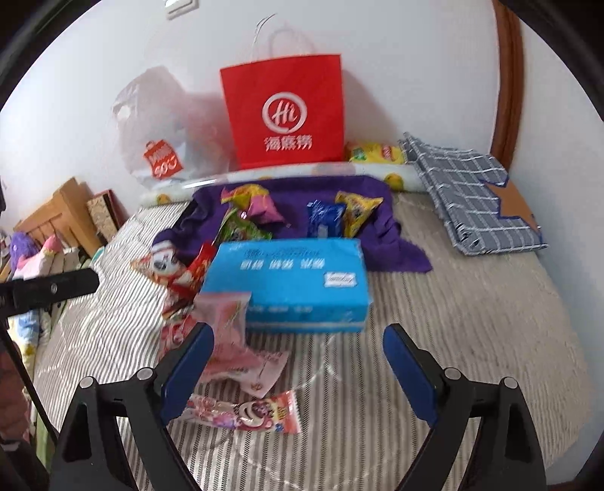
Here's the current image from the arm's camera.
**Question:** Suppose you stand behind the camera facing the same way. Which shoulder, right or left, is the folded checked cloth at (472,200) farther from?
**Answer:** left

**Question:** Suppose a hand passes sideways just in front of the lens, blocking the blue packet at (325,219) earlier than the panda packet at (162,261). From which side, left or right, did it enter?
**Answer:** right

